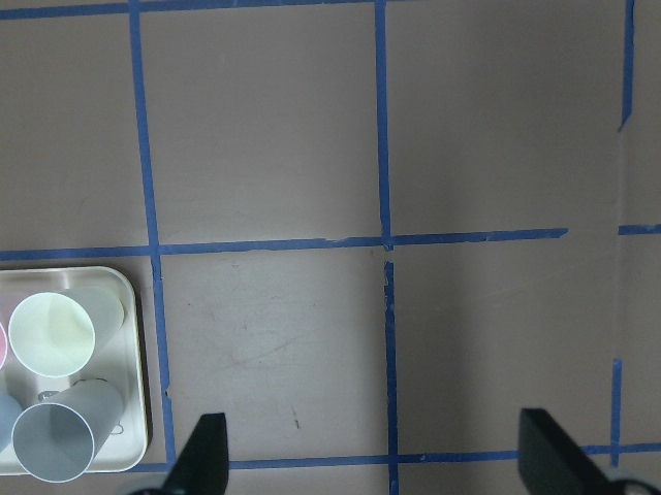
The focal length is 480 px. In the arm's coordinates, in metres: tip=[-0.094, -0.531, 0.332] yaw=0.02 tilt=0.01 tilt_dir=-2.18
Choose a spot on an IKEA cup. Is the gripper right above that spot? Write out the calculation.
IKEA cup: pixel (58, 329)
Where the gripper would land: (347, 267)
Offset right in the image: about -0.288 m
Offset up in the image: about -0.054 m
Image right, in the arm's axes = (cos(yaw), sin(yaw)) = (cos(0.02), sin(0.02)) = (1.000, 0.020)
Image up, in the arm's axes = (-sin(yaw), cos(yaw)) = (-0.020, 1.000)
Move = offset right * image right + offset up * image up = -0.288 * (1.000, 0.020) + (-0.054) * (-0.020, 1.000) = (-0.287, -0.060) m
Goal = tip + move = (-0.094, -0.531) + (-0.287, -0.060) = (-0.381, -0.591) m
Length of the move = sqrt((-0.287)^2 + (-0.060)^2) = 0.293 m
Lined up (within 0.02 m)? 0.293 >= 0.02, so no
